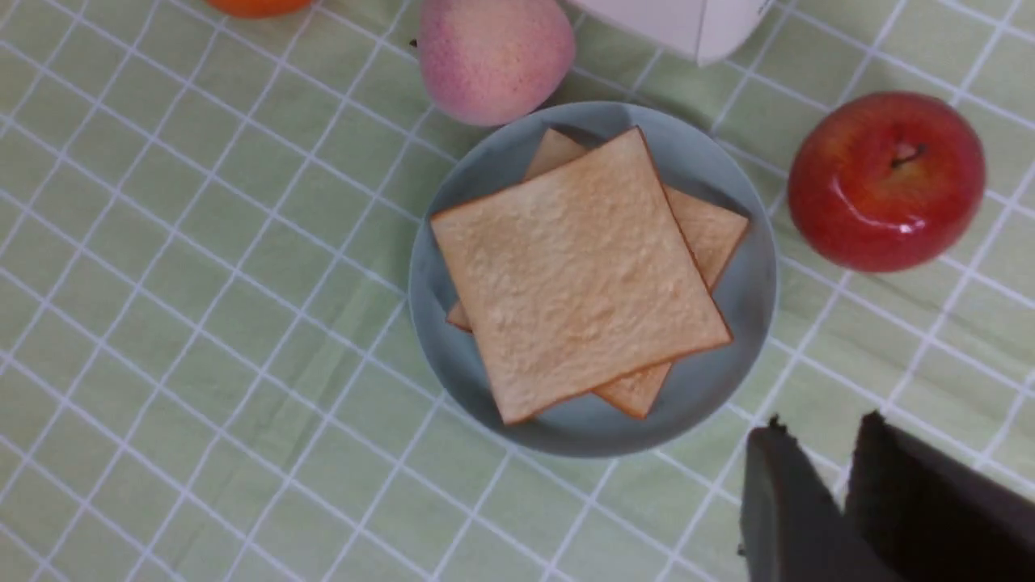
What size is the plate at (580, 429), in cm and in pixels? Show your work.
Physical size ≈ 18.4 cm
Opposite edges: (514, 441), (675, 119)
Size in pixels = sqrt((675 - 514)^2 + (441 - 119)^2) = 360 px
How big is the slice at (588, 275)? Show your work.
Physical size ≈ 11.1 cm
Opposite edges: (471, 326), (682, 235)
Size in pixels = sqrt((682 - 471)^2 + (326 - 235)^2) = 230 px
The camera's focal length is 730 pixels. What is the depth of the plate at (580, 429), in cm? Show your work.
Depth = focal length * physical size / size in pixels = 730 * 18.4 / 360 = 37.3 cm
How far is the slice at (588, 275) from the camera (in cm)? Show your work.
Depth = focal length * physical size / size in pixels = 730 * 11.1 / 230 = 35.2 cm
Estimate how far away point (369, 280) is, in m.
0.414
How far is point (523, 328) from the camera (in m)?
0.356
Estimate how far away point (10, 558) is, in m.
0.425
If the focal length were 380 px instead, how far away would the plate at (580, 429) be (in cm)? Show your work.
Depth = focal length * physical size / size in pixels = 380 * 18.4 / 360 = 19.4 cm
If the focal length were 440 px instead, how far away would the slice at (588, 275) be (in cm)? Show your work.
Depth = focal length * physical size / size in pixels = 440 * 11.1 / 230 = 21.2 cm
